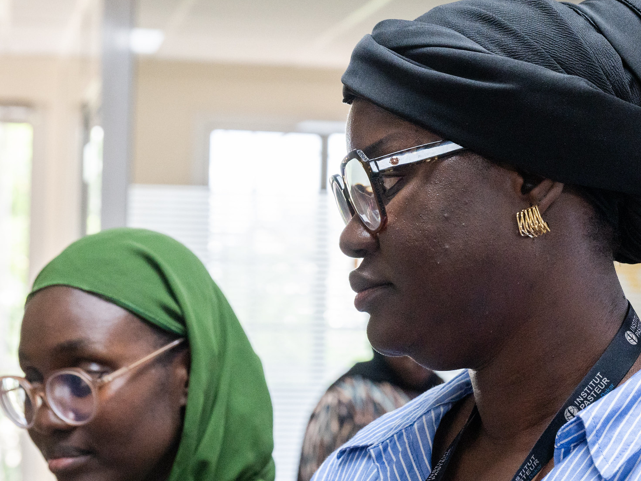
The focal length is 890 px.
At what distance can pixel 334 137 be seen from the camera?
405 centimetres

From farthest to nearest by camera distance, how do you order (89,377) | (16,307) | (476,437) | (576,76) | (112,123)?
(16,307) → (112,123) → (89,377) → (476,437) → (576,76)

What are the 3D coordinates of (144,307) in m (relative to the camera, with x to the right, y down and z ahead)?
(-0.27, 0.10, 1.38)

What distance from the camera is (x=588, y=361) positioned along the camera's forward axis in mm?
908

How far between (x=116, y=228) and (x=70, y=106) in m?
4.63

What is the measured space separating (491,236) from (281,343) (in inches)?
126

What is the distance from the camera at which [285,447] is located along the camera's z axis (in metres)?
4.01

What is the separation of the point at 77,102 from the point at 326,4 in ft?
6.55

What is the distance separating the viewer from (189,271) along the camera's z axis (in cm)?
146

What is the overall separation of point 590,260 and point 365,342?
3.15 meters

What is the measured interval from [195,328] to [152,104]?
8.71 ft

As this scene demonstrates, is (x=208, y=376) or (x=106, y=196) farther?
(x=106, y=196)

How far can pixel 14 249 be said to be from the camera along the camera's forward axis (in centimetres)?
656

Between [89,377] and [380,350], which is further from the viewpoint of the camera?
[89,377]

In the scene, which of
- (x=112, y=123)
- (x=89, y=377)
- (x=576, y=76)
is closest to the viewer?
(x=576, y=76)

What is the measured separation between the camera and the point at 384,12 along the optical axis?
4081mm

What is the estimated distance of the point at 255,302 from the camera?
158 inches

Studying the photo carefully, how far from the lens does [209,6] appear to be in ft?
12.7

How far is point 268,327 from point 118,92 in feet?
4.02

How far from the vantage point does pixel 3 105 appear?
6447 millimetres

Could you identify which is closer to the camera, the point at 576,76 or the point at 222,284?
the point at 576,76

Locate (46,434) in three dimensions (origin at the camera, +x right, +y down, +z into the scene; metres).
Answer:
(-0.41, 0.29, 1.34)

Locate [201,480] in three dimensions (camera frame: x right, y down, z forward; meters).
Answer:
(-0.19, 0.38, 1.42)
